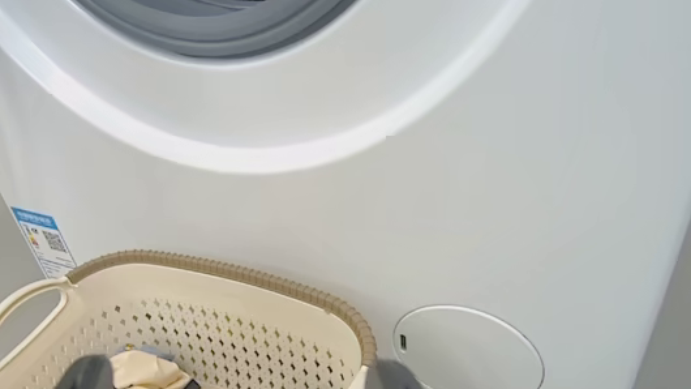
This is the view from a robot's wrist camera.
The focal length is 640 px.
Comparing how far the spot at (183, 358) and the spot at (21, 51) are from the camera, the nearer is the spot at (21, 51).
From the lens, the spot at (260, 264) is about 20 in away.
The vector from the spot at (579, 183) to the spot at (614, 253) has a length of 2 in.
Measured from the camera, the closer of the spot at (313, 101) and the spot at (579, 183) is the spot at (579, 183).
